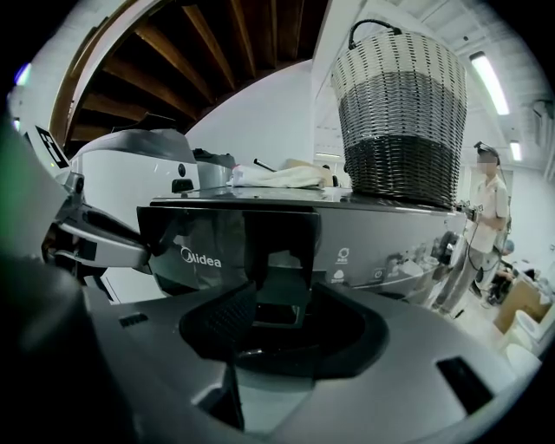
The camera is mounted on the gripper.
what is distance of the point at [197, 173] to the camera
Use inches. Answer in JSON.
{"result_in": 23.0}

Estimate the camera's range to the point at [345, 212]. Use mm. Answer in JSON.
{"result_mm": 112}

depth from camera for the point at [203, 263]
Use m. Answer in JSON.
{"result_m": 0.114}

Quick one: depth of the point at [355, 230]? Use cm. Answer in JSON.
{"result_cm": 11.5}

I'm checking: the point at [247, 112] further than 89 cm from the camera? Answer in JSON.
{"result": true}

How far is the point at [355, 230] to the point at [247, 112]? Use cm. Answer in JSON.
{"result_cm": 173.6}

